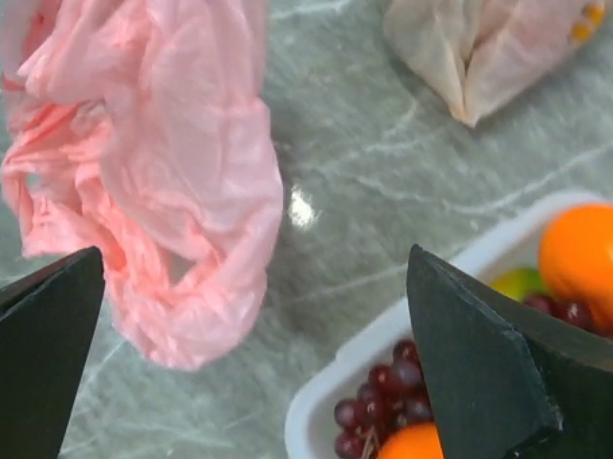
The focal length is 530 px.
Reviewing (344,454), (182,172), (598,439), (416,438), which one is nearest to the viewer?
(598,439)

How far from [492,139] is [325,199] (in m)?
0.155

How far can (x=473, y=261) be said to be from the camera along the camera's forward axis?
348mm

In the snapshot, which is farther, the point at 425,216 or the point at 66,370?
the point at 425,216

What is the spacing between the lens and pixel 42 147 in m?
0.250

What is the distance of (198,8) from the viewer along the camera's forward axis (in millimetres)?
215

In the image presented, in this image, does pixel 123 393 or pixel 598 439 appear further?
pixel 123 393

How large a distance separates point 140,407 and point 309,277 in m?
0.176

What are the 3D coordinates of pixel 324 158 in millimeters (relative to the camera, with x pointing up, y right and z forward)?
(63, 15, 468)

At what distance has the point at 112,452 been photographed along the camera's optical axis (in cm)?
43.2

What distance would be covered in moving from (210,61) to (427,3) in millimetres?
242

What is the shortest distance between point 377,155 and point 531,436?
1.308ft

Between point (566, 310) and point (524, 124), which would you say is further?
point (524, 124)

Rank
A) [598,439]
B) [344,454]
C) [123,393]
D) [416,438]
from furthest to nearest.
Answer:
[123,393]
[344,454]
[416,438]
[598,439]

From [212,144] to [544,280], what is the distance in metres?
0.232

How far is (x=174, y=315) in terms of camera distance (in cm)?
23.9

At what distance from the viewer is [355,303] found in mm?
449

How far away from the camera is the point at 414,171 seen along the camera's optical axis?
18.33 inches

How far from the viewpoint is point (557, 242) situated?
328mm

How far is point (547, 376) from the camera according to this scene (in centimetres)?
7.7

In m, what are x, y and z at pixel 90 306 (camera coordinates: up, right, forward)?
(-0.020, -0.057, 0.139)

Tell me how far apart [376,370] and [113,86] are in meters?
0.240

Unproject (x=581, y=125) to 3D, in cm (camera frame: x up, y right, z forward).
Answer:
(9.1, 23.8, 47.0)
